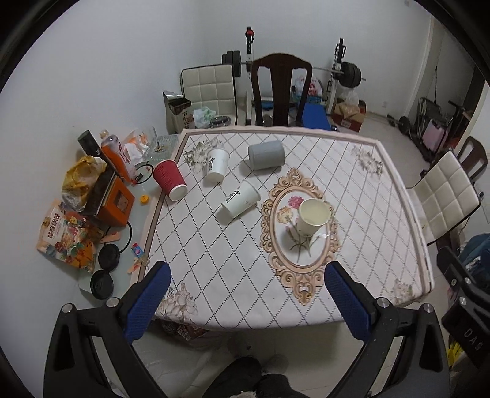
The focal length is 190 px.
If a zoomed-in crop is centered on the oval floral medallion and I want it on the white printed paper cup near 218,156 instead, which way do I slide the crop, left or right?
Left

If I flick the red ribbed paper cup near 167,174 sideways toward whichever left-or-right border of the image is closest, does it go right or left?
Left

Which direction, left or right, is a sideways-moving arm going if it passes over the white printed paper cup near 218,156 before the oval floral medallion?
Right

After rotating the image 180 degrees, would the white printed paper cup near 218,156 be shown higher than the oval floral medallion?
No

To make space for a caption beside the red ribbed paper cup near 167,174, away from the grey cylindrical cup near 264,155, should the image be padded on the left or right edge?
Left

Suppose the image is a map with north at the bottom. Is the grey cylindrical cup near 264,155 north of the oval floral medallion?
No

